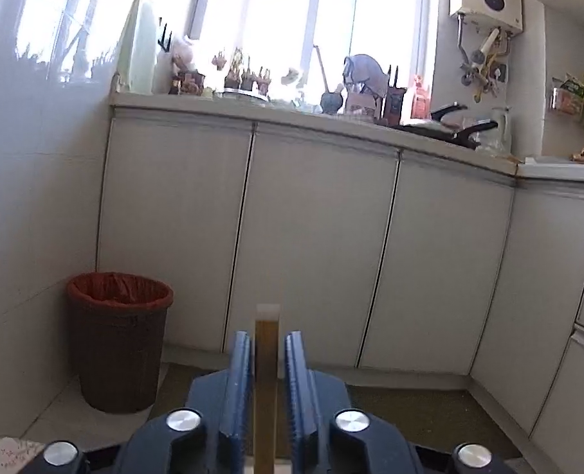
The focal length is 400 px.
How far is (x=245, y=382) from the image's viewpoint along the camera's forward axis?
0.327 feet

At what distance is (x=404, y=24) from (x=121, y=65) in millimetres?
1332

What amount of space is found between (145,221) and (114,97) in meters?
0.36

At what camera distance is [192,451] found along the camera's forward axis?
3.01 inches

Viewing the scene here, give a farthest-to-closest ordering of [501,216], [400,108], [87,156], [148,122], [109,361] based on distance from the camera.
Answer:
[400,108], [501,216], [148,122], [87,156], [109,361]

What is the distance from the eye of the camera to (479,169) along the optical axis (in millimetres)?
1073

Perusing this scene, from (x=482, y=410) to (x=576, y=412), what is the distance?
0.44 metres

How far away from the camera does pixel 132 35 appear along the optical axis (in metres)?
0.95

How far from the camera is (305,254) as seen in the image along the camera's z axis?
108.1 centimetres

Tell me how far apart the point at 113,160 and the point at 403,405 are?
1.11 metres

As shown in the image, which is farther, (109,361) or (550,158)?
(550,158)

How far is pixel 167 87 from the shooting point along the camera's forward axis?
140.0cm

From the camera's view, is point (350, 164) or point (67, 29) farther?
point (350, 164)

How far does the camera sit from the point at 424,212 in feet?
3.55

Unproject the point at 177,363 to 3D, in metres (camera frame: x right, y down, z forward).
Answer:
(-0.346, 0.385, 1.125)

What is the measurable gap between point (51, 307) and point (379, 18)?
175.9 centimetres

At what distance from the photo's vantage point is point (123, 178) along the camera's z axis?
1.02 metres

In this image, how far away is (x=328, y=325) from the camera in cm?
112.5

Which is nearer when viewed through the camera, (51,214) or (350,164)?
(51,214)

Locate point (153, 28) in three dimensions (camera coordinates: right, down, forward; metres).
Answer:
(-0.444, -0.689, 1.115)

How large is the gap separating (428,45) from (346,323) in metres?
1.31

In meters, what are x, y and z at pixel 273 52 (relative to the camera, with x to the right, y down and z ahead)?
(-0.076, -0.819, 1.623)

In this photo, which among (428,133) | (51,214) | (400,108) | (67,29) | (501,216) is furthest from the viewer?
(400,108)
